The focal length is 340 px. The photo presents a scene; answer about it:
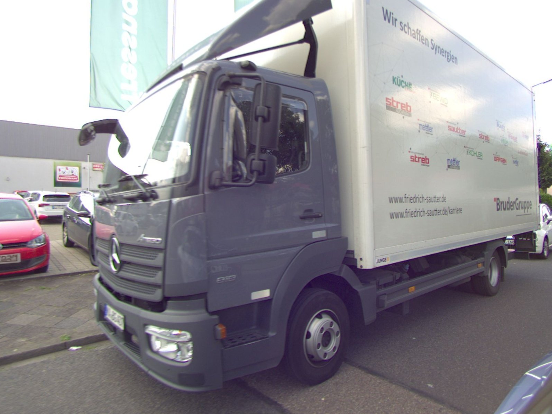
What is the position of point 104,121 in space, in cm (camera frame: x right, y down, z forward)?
(-184, -88, 357)

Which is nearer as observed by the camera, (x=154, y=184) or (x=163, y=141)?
(x=154, y=184)

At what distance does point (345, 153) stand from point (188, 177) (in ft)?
5.40

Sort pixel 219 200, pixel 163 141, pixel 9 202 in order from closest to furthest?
pixel 219 200 → pixel 163 141 → pixel 9 202

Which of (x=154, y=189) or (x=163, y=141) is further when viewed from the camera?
(x=163, y=141)

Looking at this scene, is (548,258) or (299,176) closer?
(299,176)

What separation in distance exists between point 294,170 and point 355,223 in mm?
870

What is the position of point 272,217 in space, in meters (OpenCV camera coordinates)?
(-0.02, 0.07, 2.52)

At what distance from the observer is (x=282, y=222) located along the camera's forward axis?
8.49 feet

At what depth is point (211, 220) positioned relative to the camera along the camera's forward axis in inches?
86.7

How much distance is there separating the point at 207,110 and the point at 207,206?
0.62 meters

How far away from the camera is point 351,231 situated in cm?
322

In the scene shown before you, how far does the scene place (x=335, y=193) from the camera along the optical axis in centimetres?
297

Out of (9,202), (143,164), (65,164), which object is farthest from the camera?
(65,164)

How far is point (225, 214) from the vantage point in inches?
90.2

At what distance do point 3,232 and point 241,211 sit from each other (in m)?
5.43

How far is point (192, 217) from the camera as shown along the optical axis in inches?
82.3

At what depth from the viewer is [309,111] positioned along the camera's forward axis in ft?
9.49

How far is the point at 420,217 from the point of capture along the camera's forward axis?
12.3ft

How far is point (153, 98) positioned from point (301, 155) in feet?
4.42

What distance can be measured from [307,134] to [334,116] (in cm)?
56

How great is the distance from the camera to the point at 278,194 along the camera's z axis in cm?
261

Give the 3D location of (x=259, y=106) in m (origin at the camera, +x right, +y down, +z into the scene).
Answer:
(-0.11, -0.64, 2.27)
